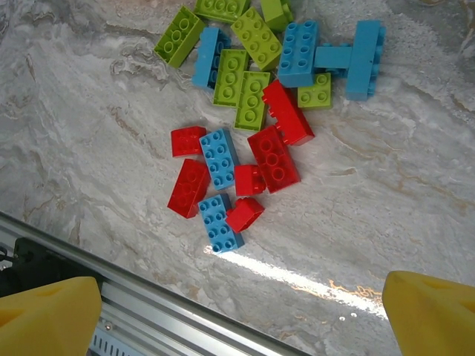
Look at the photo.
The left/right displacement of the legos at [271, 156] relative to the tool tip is 3.3 centimetres right.
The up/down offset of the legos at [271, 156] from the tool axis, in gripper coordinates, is 3.5 centimetres down.
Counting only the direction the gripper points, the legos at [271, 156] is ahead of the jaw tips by 21.1 centimetres.
